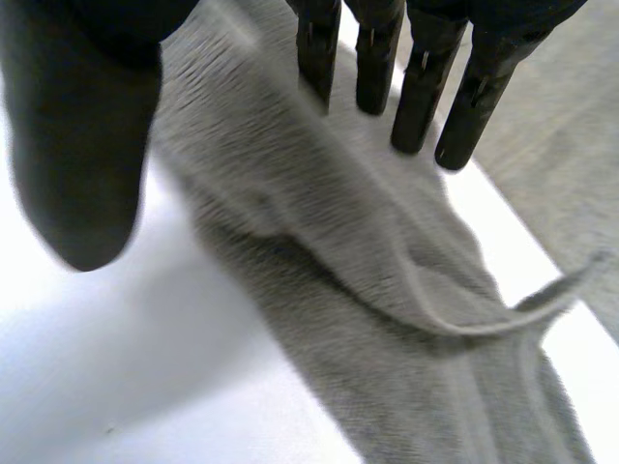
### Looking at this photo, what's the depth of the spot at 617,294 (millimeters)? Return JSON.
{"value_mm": 517}

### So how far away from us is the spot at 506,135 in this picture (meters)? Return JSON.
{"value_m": 0.606}

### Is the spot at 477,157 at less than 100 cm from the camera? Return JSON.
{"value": true}

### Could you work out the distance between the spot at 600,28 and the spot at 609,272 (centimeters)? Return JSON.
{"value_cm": 33.5}

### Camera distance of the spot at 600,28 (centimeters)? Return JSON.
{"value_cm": 51.7}

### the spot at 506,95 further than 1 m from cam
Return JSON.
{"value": false}

